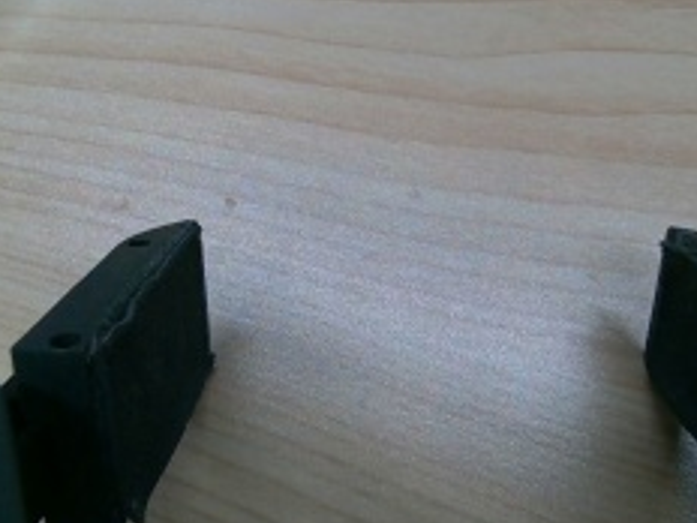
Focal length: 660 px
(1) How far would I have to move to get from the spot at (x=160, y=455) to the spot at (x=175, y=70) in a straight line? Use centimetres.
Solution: 9 cm.
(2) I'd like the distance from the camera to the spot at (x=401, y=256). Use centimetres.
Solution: 11 cm.
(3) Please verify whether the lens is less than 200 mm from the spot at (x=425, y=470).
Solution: Yes.
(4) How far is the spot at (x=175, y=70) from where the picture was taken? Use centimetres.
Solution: 13 cm.
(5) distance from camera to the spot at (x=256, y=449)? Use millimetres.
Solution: 101 mm.
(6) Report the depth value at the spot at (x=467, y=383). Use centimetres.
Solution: 10 cm.
